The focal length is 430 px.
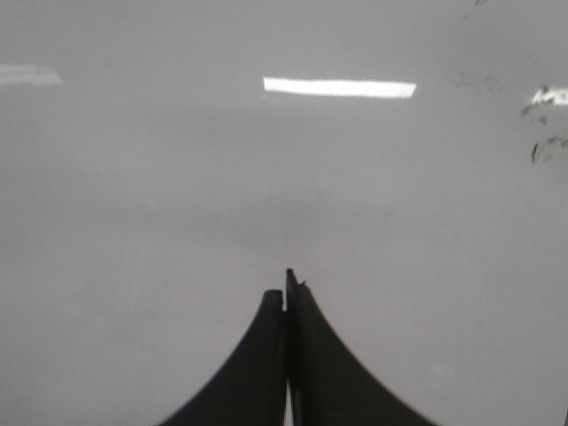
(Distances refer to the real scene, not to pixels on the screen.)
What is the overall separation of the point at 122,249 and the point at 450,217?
26.5cm

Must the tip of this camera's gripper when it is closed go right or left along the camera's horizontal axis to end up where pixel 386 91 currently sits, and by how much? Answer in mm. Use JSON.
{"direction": "right", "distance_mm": 69}

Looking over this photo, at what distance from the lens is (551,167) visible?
1.041 ft

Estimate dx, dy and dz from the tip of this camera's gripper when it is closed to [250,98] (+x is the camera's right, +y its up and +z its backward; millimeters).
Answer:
(-27, 108, -196)

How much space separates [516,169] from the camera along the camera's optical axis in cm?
32.1

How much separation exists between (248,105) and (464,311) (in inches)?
9.54

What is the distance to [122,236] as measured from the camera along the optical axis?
35.6 cm

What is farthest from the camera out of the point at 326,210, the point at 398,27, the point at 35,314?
the point at 35,314

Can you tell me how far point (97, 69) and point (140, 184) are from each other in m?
0.088

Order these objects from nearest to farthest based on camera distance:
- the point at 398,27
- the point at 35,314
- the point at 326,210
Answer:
1. the point at 398,27
2. the point at 326,210
3. the point at 35,314

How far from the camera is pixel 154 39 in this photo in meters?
0.303

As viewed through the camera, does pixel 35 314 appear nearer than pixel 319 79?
No

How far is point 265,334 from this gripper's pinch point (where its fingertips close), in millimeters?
29

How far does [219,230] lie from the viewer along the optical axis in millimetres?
351

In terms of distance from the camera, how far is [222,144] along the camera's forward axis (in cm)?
32.7

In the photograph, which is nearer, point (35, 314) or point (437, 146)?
point (437, 146)

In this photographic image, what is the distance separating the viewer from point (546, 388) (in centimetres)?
38.1

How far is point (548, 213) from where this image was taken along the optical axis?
33.0cm

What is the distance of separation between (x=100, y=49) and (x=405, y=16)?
210 millimetres

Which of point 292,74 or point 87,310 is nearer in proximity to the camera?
point 292,74

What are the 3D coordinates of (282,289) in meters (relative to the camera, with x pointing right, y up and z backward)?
(-0.004, -0.072, -0.363)

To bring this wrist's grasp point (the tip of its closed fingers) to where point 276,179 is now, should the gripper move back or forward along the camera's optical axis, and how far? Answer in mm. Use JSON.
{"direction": "forward", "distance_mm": 219}

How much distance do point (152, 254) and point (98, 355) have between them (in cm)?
11.1

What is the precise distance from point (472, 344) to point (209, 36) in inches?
12.72

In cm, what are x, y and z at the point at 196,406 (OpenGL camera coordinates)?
(-1.4, -3.1, -6.6)

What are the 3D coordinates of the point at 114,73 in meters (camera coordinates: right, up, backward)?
(-0.123, 0.093, -0.312)

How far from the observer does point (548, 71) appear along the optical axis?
297mm
